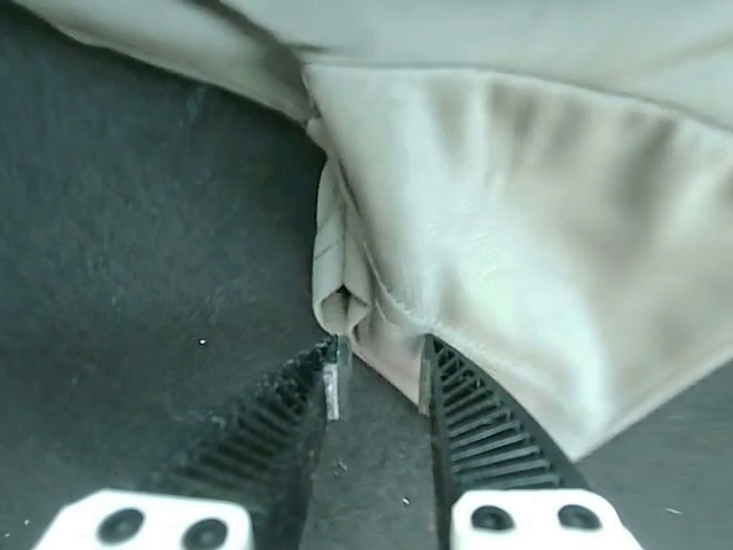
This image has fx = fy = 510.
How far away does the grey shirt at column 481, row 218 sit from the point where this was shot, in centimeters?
13.3 centimeters.
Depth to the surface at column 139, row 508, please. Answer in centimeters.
Maybe 7.5 centimeters.
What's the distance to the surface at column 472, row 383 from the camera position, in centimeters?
Somewhere near 11.1 centimeters.
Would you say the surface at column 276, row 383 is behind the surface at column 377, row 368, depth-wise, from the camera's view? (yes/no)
No
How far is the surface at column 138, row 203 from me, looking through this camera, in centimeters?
Maybe 13.4 centimeters.
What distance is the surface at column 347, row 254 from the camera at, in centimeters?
That's 13.1 centimeters.
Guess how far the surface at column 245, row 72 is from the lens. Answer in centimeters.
The depth is 12.2 centimeters.
